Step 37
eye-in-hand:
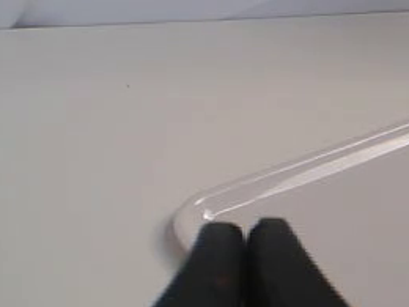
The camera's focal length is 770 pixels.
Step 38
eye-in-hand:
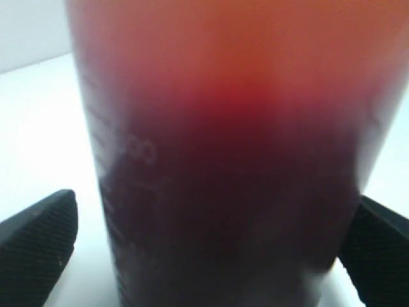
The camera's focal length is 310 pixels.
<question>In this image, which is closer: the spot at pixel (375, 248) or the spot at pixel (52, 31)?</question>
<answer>the spot at pixel (375, 248)</answer>
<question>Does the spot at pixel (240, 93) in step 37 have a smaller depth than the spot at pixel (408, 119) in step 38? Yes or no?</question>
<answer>no</answer>
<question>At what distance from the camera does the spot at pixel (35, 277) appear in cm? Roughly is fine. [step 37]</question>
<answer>around 43 centimetres</answer>
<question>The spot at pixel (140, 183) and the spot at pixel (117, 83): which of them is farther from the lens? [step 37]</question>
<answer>the spot at pixel (117, 83)</answer>
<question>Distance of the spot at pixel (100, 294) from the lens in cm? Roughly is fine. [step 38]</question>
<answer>around 12 centimetres</answer>
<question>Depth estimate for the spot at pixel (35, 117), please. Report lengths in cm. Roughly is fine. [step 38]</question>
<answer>around 21 centimetres</answer>
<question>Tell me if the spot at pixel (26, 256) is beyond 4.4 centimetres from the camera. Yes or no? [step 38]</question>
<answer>yes</answer>
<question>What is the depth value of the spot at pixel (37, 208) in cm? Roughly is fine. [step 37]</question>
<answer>around 48 centimetres</answer>
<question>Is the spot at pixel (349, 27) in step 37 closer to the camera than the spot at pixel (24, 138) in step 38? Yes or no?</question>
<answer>no</answer>
